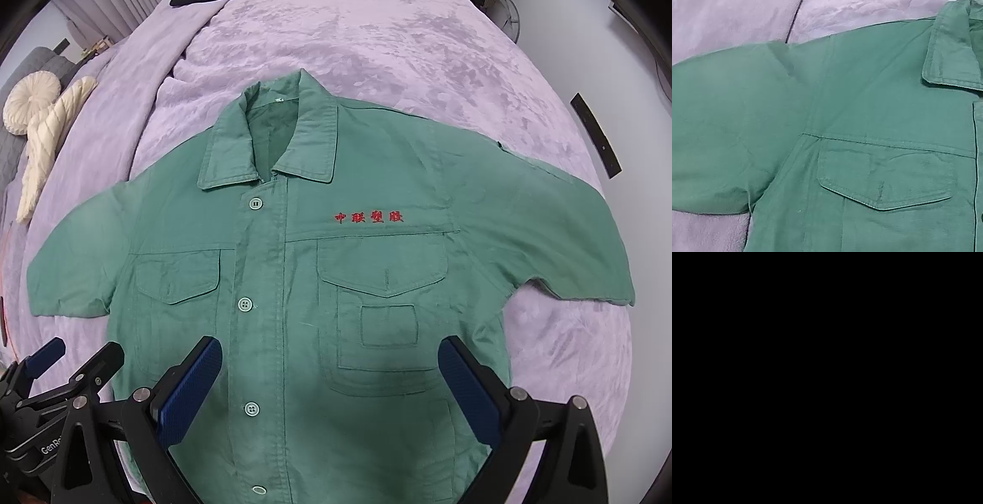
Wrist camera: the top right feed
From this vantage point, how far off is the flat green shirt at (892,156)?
Around 233 mm.
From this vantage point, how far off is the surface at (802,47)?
Around 308 mm.
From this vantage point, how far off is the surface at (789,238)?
Around 213 mm.
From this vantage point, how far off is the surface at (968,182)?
Around 211 mm.
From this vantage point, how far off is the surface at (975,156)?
Around 222 mm.
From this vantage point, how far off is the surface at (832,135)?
Around 250 mm.
